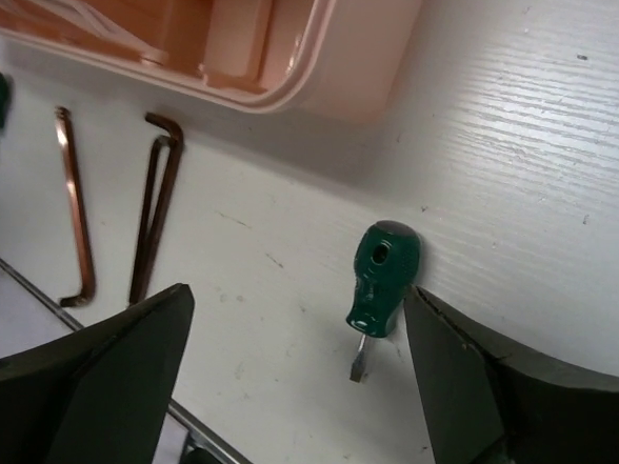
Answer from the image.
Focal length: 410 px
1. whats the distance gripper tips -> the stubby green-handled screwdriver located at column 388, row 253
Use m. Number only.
0.068
